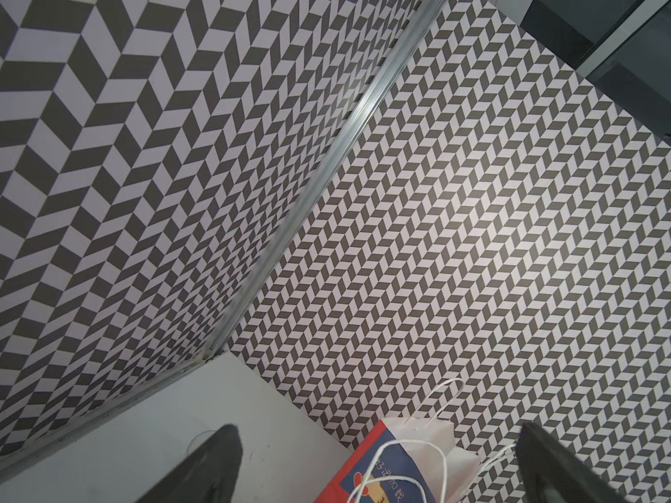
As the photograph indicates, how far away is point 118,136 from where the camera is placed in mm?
256

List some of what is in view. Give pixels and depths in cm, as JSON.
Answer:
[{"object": "red printed bag", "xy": [378, 474], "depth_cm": 33.0}]

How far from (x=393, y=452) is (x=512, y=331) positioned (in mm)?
390

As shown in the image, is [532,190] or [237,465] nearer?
[237,465]

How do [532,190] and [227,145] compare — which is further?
[532,190]

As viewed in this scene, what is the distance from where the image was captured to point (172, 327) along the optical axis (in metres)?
0.512

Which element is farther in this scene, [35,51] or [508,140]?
[508,140]

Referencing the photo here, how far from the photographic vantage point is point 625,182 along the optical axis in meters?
0.510

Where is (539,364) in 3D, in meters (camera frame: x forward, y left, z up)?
(0.546, -0.437, -0.225)

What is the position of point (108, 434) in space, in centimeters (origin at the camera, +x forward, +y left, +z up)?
(41.1, 31.0, -23.8)

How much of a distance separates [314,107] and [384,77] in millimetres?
216

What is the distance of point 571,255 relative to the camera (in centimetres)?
53.0

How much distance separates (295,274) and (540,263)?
1.722 ft

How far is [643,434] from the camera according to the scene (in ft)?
1.670

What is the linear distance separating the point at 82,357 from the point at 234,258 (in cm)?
24.2

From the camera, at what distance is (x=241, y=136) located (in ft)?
1.221

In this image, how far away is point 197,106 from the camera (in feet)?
0.978

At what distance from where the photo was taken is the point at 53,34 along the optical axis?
193 millimetres
